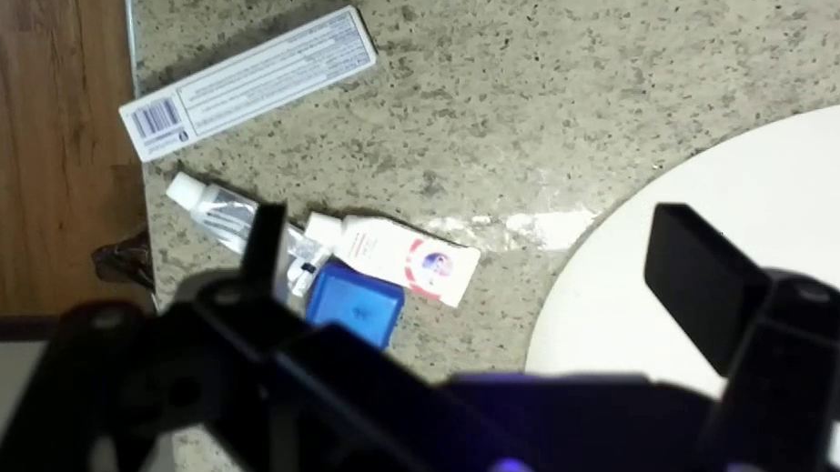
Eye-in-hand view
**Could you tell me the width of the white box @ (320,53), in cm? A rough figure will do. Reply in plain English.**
Edge to edge, the white box @ (320,53) spans 3 cm.

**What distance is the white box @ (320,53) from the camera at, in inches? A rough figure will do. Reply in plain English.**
The distance from the camera to the white box @ (320,53) is 14 in.

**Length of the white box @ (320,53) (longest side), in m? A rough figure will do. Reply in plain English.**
Tip to tip, the white box @ (320,53) measures about 0.14 m.

